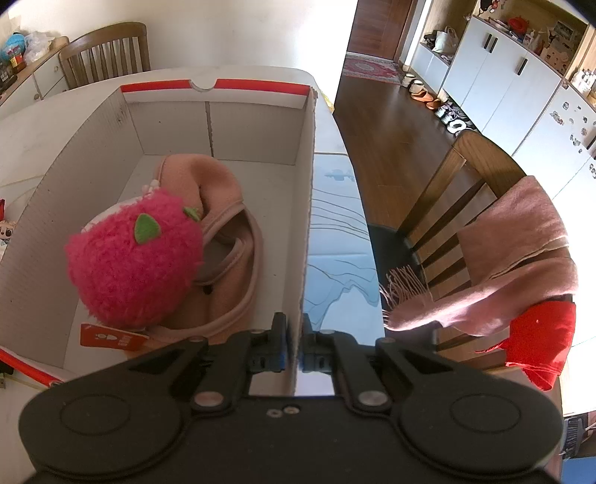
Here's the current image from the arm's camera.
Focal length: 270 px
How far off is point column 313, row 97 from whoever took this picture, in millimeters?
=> 211 mm
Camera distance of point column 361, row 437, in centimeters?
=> 4.7 cm
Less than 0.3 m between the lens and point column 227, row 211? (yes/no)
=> yes
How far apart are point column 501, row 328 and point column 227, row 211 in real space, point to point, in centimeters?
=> 52.2 cm
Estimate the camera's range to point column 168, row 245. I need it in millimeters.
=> 146 mm
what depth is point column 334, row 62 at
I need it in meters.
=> 1.017 m
